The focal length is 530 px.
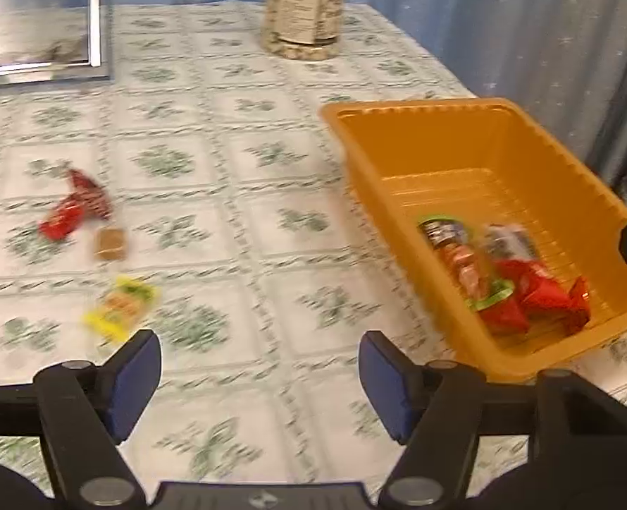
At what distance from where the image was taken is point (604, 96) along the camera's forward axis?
46.49 inches

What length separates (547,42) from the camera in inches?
45.10

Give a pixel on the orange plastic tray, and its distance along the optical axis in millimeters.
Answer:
(425, 124), 452 millimeters

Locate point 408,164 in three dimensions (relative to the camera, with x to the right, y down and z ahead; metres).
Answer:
(0.086, -0.080, 0.464)

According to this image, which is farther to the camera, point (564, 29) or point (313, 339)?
point (564, 29)

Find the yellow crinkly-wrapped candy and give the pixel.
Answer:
[122,310]

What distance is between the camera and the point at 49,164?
403 millimetres

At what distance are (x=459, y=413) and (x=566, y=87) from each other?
4.520 ft

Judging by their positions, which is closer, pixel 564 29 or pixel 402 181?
pixel 402 181

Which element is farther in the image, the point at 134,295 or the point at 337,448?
the point at 134,295

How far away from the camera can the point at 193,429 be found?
269 mm

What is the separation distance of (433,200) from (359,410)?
221 millimetres

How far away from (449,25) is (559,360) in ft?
3.05

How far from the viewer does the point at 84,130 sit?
17.35 inches

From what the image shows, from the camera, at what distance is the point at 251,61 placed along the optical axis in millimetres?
593

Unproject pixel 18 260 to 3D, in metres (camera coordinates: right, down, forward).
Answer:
(-0.204, 0.007, 0.327)

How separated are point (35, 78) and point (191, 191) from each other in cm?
23.8

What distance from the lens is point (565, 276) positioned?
40.4 cm

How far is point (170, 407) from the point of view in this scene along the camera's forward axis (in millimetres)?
276
